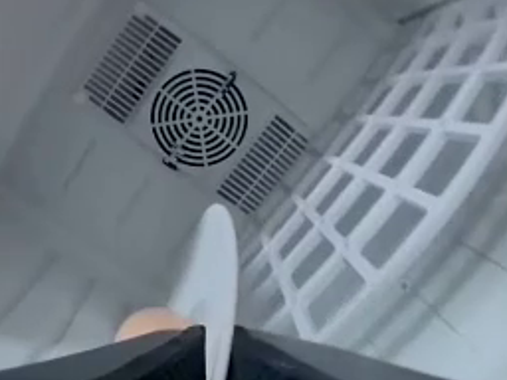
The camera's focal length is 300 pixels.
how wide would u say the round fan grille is Roughly 8.0 centimeters.
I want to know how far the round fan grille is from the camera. Roughly 24.2 centimeters.
